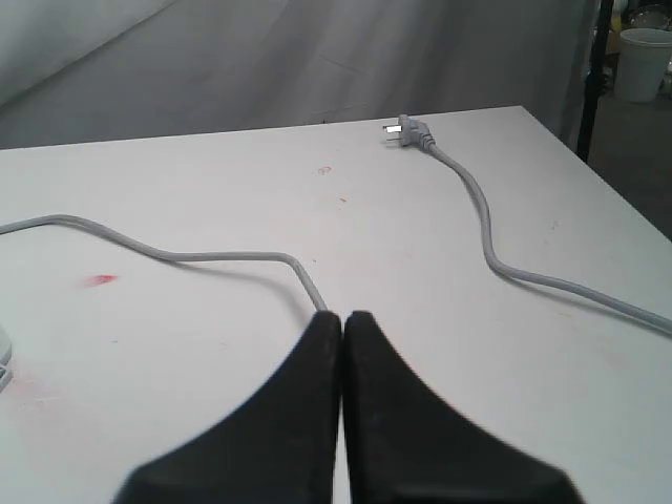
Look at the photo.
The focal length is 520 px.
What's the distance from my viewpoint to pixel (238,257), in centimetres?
43.6 cm
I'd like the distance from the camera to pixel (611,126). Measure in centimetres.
239.2 cm
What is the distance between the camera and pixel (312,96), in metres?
0.960 m
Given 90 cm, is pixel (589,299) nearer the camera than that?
Yes
